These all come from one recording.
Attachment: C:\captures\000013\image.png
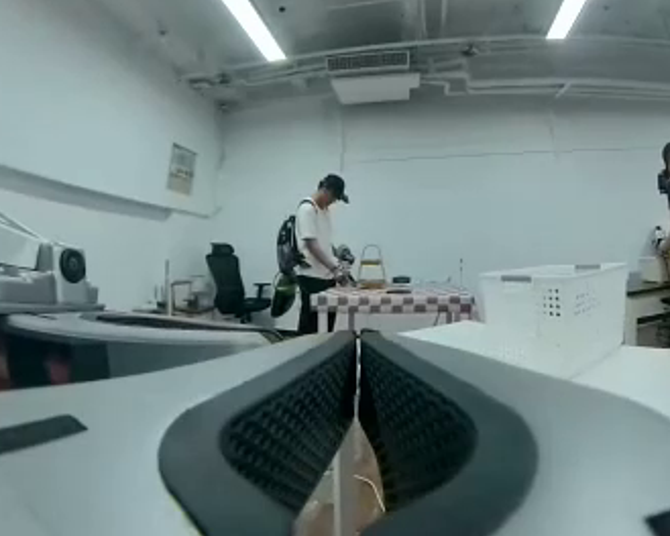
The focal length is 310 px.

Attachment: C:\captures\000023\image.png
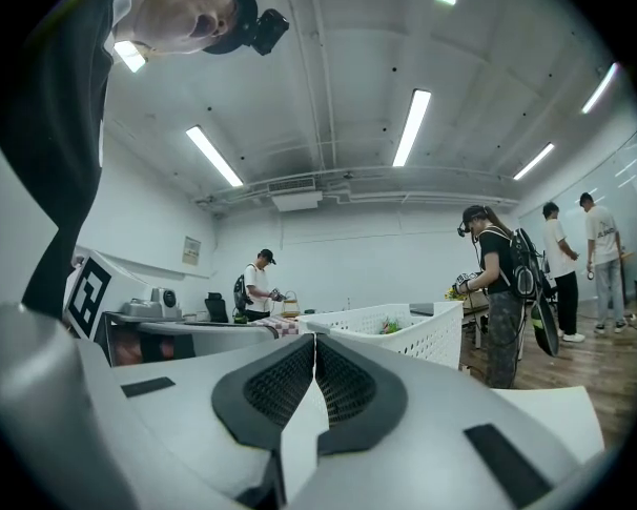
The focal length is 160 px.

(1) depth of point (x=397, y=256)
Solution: 293 cm
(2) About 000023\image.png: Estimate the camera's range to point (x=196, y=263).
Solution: 280 cm
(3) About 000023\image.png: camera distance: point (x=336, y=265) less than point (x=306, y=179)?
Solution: no
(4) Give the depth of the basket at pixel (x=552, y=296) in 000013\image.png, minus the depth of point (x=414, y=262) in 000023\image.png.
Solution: -237 cm
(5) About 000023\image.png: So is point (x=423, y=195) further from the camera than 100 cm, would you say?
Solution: yes
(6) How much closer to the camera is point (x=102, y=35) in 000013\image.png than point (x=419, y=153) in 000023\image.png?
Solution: 68 cm
